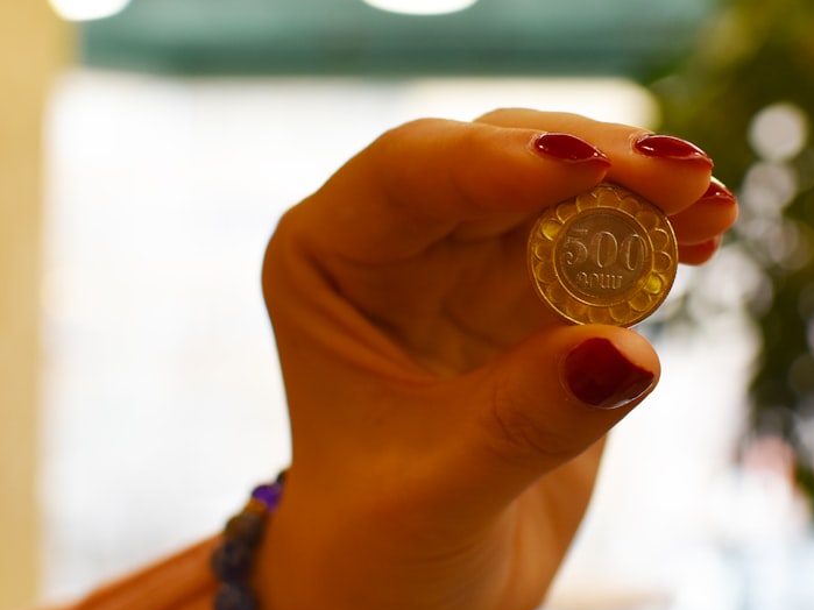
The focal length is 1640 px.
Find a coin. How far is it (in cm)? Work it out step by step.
Position in the image: (603, 256)
Opposite edges: (529, 257), (677, 256)
Size in the image = sqrt((677 - 529)^2 + (257 - 256)^2) = 148 px
Real size ≈ 2.2 cm
Depth = focal length * real size / size in the image = 1640 * 2.2 / 148 = 24.4 cm
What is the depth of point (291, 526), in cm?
26.5
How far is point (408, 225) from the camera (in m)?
0.248
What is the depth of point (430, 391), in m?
0.249
